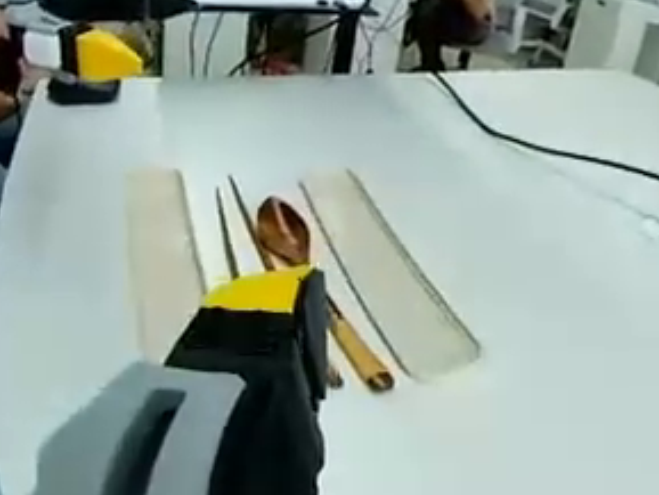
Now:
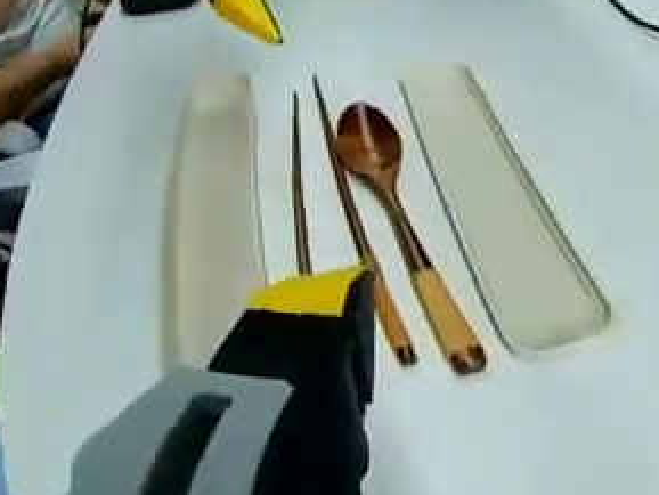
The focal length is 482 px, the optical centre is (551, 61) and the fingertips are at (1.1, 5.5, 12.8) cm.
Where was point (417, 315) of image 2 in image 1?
[337, 352]
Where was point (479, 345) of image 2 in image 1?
[387, 371]
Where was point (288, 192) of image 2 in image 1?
[225, 266]
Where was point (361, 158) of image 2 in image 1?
[280, 241]
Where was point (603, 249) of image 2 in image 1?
[470, 303]
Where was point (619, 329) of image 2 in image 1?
[488, 361]
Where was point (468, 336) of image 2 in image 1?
[378, 365]
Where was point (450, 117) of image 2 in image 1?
[344, 210]
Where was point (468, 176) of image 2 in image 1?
[363, 256]
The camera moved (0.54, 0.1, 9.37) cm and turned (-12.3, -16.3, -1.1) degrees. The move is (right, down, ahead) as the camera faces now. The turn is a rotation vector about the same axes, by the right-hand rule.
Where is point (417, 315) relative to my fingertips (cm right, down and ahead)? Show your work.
In image 1: (337, 352)
Lens distortion: too large to triangulate
Depth: about 19.1 cm
Right of the camera: about -6.1 cm
Down from the camera: about 11.5 cm
From the fingertips = (right, down, depth) - fingertips = (-6.1, 11.5, 19.1) - (1.1, 5.5, 12.8) = (-7.2, 6.0, 6.3) cm
Between the fingers? no
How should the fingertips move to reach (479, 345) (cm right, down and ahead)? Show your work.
In image 1: (387, 371)
Lens distortion: too large to triangulate
Depth: about 17.9 cm
Right of the camera: about -3.1 cm
Down from the camera: about 12.2 cm
From the fingertips = (right, down, depth) - fingertips = (-3.1, 12.2, 17.9) - (1.1, 5.5, 12.8) = (-4.2, 6.7, 5.1) cm
Between the fingers? no
